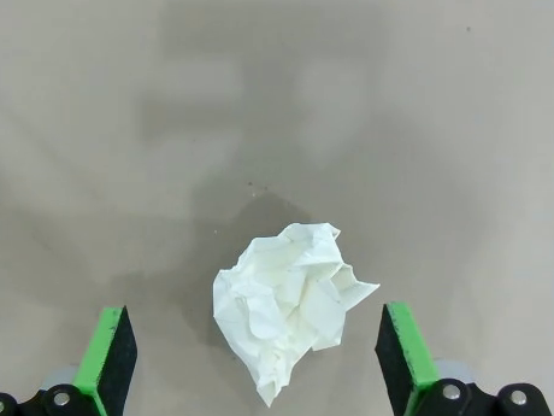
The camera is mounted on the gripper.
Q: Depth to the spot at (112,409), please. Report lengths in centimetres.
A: 10.0 cm
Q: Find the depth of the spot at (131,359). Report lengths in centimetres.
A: 12.5 cm
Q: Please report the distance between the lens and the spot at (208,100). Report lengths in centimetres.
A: 14.4 cm
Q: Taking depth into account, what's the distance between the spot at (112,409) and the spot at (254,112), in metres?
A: 0.102 m
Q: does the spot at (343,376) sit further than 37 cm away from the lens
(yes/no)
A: no
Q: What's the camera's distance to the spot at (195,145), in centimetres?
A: 14.7 cm
